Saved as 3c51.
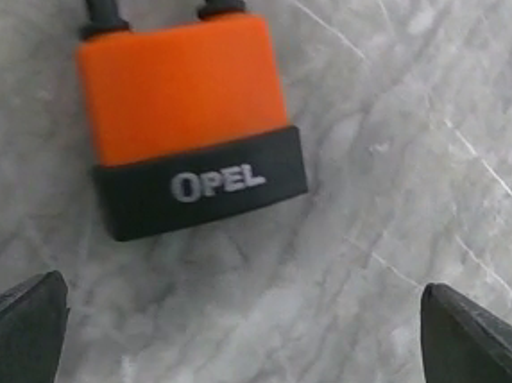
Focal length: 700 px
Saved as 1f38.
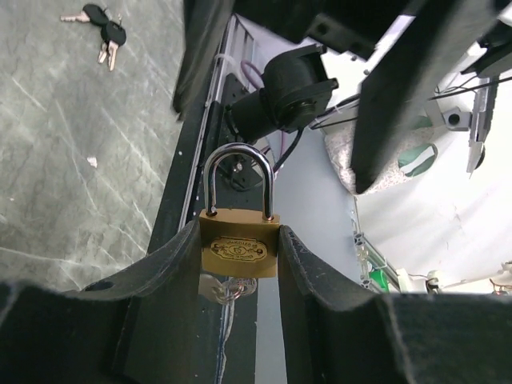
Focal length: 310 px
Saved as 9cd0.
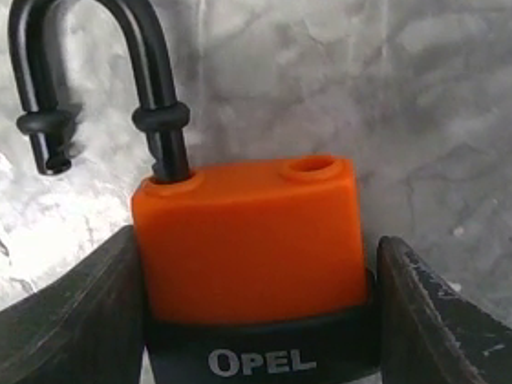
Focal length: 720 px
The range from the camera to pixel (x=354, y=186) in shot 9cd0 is 0.129 m.
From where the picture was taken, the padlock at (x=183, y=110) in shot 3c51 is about 0.147 m away.
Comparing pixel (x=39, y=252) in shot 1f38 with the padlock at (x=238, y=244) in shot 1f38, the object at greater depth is pixel (x=39, y=252) in shot 1f38.
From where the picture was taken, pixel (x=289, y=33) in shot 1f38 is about 0.155 m away.
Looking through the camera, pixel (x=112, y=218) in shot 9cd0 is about 0.154 m away.
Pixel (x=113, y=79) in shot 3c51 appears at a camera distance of 0.144 m.
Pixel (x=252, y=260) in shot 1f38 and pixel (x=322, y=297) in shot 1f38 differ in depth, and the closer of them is pixel (x=322, y=297) in shot 1f38.
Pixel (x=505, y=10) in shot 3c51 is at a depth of 0.203 m.
